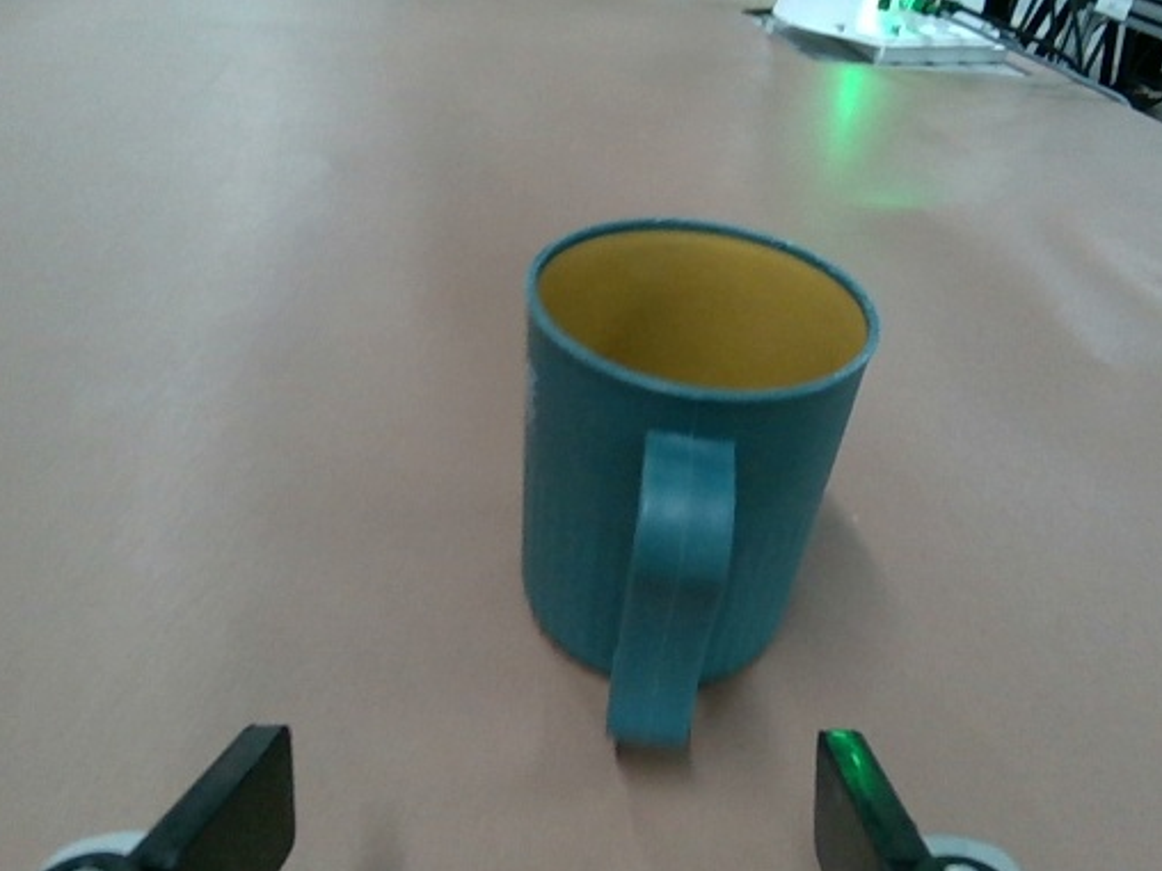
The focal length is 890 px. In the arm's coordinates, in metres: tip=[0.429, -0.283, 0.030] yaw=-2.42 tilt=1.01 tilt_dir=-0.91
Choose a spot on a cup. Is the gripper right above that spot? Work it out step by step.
Cup: pixel (701, 353)
Spot straight below the gripper: (550, 845)
Offset right in the image: about 0.034 m
Offset up in the image: about 0.108 m
Image right, in the arm's axes = (cos(yaw), sin(yaw)) = (cos(-2.42), sin(-2.42)) = (-0.751, -0.661)
Image up, in the arm's axes = (-sin(yaw), cos(yaw)) = (0.661, -0.751)
Move = offset right * image right + offset up * image up = 0.034 * (-0.751, -0.661) + 0.108 * (0.661, -0.751) = (0.046, -0.104) m
New position = tip + move = (0.429, -0.283) + (0.046, -0.104) = (0.475, -0.387) m
Distance to move = sqrt(0.046^2 + (-0.104)^2) = 0.114 m
Lined up (within 0.02 m)? 0.114 >= 0.02, so no
